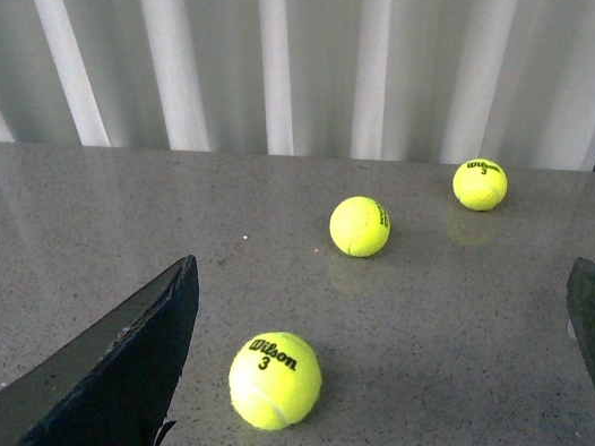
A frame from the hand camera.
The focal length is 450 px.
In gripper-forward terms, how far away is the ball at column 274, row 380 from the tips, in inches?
Something like 4.8 in.
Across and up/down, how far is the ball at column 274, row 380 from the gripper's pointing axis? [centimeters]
Move 5.3 cm to the left and 20.6 cm down.
